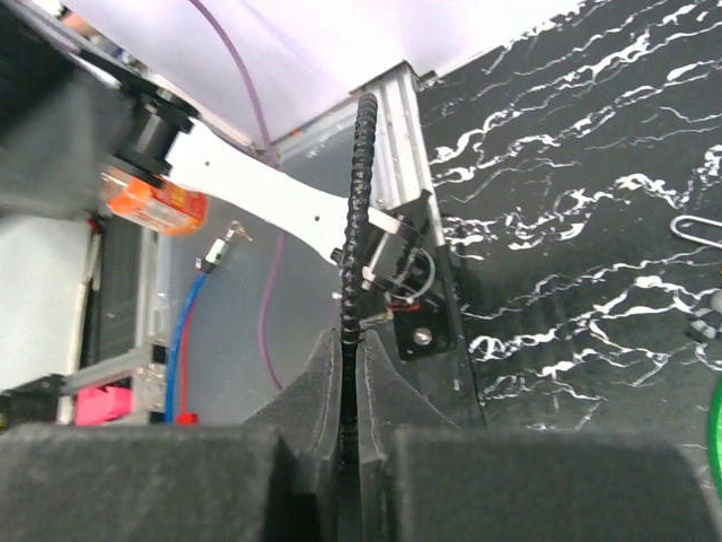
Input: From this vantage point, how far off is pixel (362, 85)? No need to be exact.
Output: around 0.75 meters
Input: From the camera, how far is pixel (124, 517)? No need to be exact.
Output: around 0.03 meters
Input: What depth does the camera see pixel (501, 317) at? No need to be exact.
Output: around 0.53 meters
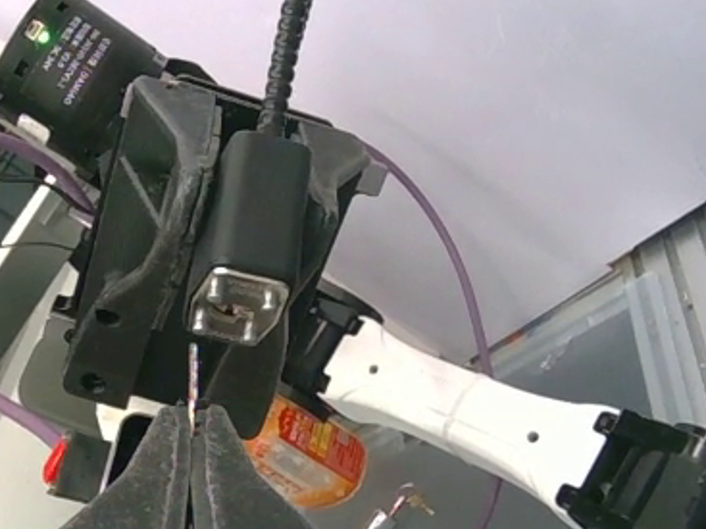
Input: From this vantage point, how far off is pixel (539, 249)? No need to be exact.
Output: around 0.79 meters
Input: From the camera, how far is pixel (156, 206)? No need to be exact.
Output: around 0.21 meters
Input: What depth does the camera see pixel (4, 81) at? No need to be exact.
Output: around 0.29 meters
